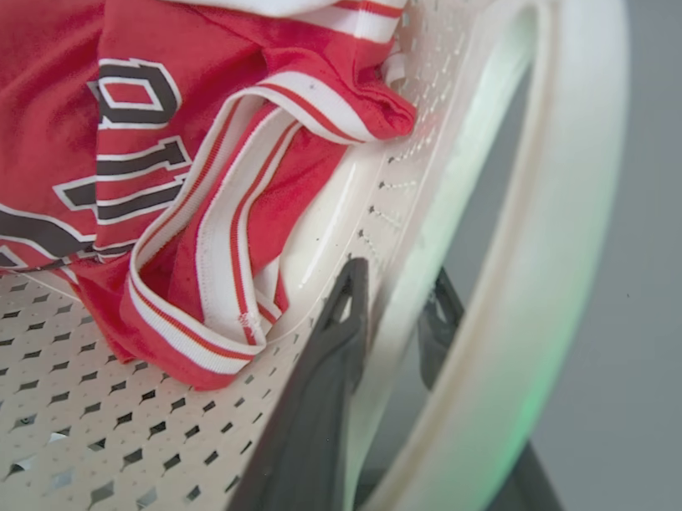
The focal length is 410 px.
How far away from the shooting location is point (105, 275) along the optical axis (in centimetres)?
20.6

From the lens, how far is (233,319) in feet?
0.69

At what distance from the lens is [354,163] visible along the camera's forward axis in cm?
23.0

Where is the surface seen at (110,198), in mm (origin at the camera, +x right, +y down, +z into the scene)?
(-100, -25, 189)

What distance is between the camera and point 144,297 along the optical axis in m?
0.19

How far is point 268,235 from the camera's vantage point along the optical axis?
8.93 inches

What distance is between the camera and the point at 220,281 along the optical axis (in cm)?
21.0

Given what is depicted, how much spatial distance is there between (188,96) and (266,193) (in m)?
0.06

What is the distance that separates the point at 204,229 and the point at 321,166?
0.07 m

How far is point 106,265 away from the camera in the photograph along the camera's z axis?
0.21 metres

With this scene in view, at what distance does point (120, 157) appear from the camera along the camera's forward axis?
18.4cm

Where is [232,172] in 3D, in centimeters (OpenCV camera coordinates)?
(-5.1, -4.0, 20.1)

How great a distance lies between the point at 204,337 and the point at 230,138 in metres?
0.09

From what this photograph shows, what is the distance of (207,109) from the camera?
20.2 cm

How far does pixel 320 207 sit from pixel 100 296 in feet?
0.38

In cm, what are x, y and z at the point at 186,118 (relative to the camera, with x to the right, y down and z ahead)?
(-7.1, -6.4, 19.7)
